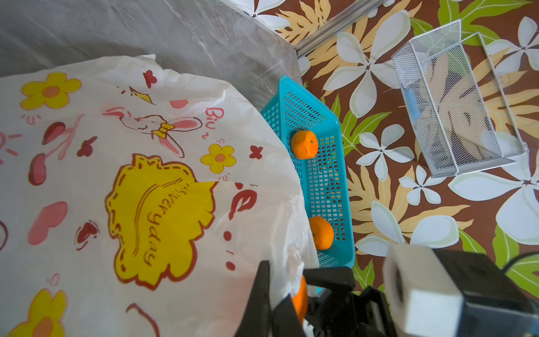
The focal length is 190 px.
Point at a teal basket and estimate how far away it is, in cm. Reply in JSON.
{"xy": [294, 111], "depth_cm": 43.6}
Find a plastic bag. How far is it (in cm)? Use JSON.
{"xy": [163, 269], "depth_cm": 10.1}
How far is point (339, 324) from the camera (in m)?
0.17
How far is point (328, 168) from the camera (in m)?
0.50
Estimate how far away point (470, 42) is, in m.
0.42
